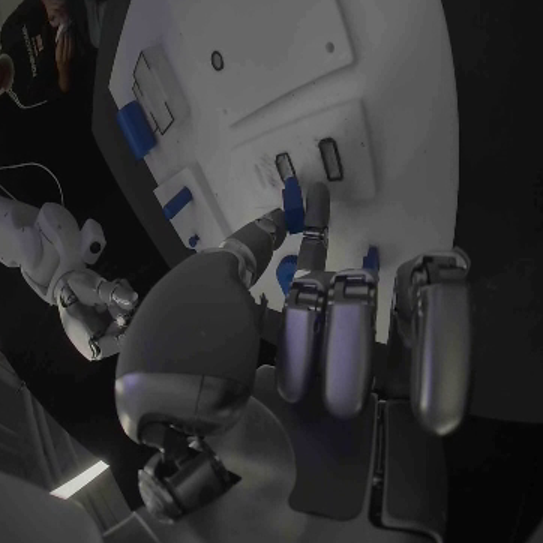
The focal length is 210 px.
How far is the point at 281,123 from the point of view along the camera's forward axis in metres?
0.126

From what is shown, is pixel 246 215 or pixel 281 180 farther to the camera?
pixel 246 215

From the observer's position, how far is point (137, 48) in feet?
0.457

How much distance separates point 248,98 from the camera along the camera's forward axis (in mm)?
118

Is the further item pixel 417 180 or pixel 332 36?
pixel 417 180

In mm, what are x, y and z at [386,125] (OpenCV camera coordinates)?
(64, -63, 90)

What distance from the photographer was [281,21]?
0.076 m

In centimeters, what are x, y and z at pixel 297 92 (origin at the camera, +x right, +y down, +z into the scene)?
(1.7, -8.8, 10.6)

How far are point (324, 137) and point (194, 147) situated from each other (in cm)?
14.8

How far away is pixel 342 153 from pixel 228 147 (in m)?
0.105

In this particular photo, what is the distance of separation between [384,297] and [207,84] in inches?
8.18

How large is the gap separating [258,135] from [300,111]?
1.55 inches

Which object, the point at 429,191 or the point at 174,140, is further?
the point at 174,140

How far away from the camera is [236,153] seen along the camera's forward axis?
0.513ft

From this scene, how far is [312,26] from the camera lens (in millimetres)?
71

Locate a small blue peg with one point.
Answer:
(291, 204)

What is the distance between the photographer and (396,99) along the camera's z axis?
79 millimetres

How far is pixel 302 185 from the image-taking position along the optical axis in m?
0.140
